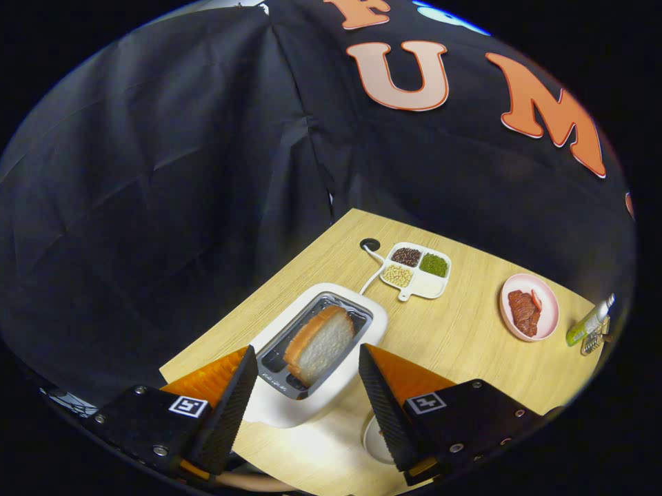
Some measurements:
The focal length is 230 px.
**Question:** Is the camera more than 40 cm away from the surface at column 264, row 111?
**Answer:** yes

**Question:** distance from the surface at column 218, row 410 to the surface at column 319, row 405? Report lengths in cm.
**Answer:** 14.7 cm

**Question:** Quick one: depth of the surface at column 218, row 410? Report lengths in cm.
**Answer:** 6.0 cm

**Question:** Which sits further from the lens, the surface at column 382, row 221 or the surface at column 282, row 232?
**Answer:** the surface at column 282, row 232

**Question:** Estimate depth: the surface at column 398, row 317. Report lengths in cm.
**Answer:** 41.3 cm

